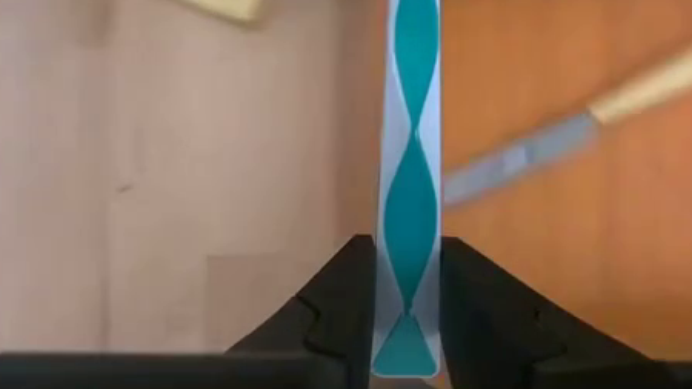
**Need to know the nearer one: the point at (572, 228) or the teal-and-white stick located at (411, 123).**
teal-and-white stick located at (411, 123)

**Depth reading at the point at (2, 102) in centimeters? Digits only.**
25.0

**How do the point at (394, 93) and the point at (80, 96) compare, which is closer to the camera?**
point at (394, 93)

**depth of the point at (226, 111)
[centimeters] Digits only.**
25.3

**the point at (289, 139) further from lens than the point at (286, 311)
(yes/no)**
Yes

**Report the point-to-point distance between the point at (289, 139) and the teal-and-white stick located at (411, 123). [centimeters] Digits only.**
16.4

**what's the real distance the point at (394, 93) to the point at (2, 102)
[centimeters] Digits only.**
23.7

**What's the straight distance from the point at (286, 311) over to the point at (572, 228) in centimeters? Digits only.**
22.8

